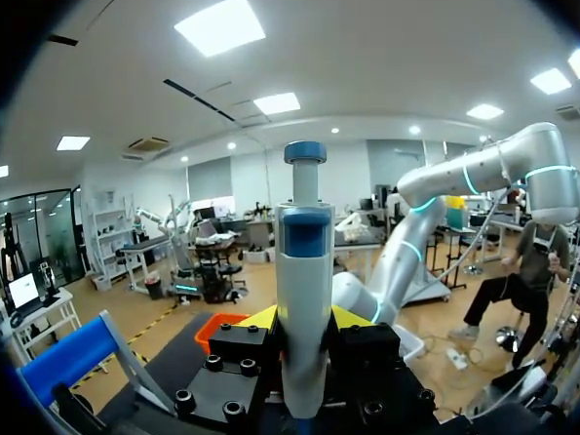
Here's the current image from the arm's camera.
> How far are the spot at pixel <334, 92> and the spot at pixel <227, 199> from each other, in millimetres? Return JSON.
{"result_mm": 4134}
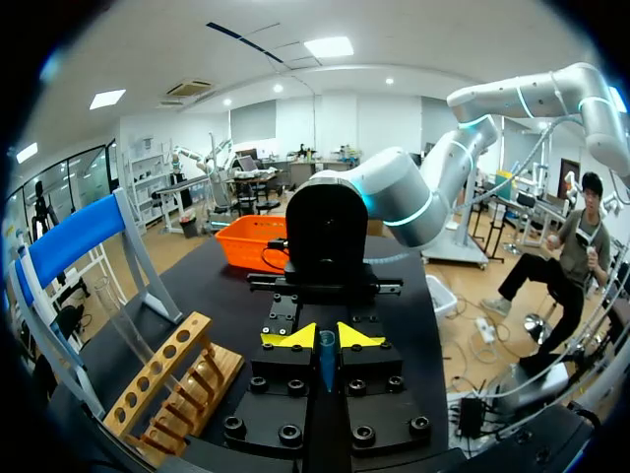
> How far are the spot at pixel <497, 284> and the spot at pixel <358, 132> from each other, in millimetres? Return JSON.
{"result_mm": 4346}
